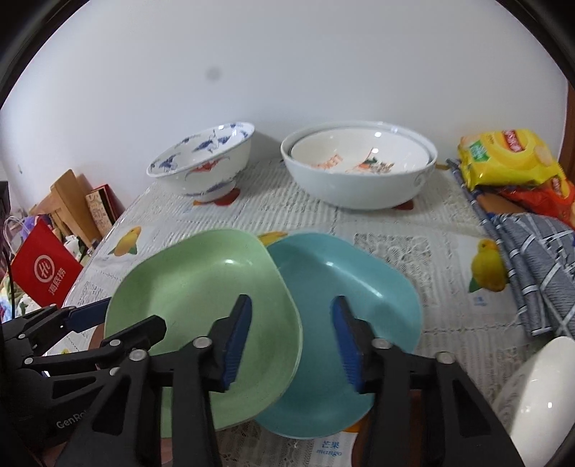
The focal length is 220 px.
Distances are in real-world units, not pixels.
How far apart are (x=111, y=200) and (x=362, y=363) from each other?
0.81 meters

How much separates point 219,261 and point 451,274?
8.17 inches

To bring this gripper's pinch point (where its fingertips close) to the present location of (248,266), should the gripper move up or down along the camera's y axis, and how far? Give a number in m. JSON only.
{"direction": "up", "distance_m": 0.021}

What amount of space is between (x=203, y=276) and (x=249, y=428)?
0.401 feet

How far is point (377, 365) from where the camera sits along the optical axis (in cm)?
6.9

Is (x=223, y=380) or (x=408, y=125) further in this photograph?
(x=408, y=125)

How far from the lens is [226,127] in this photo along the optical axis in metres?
0.34

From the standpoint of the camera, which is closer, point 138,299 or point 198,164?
point 138,299

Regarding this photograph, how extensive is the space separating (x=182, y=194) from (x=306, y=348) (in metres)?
0.26

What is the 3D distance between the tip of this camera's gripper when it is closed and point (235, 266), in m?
0.06

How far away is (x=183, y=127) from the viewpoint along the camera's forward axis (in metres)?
0.37

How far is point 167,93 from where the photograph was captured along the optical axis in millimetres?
315

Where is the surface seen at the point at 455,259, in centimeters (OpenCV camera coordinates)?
(16.2, 1.4, 17.6)

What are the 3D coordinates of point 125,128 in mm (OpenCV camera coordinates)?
(-417, -290, 377)

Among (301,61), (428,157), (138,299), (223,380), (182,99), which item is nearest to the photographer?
(223,380)

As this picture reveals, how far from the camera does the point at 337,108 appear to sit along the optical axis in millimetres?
304

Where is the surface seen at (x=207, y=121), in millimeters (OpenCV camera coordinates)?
(-163, -236, 356)

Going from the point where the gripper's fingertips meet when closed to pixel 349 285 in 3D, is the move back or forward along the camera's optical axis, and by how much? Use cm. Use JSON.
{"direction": "forward", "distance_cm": 4.4}

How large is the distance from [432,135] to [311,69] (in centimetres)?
22.8

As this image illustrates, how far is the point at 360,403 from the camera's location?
0.10m

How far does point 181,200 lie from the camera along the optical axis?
1.108 feet

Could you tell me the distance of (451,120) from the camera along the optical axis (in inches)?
10.06

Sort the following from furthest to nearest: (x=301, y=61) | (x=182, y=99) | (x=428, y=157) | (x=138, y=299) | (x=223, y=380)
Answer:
(x=182, y=99), (x=301, y=61), (x=428, y=157), (x=138, y=299), (x=223, y=380)

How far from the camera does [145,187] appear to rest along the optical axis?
498mm

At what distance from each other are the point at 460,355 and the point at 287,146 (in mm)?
292

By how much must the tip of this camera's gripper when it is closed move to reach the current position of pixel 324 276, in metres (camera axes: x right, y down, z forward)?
(0.026, -0.010, 0.055)

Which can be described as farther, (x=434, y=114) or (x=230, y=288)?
(x=434, y=114)
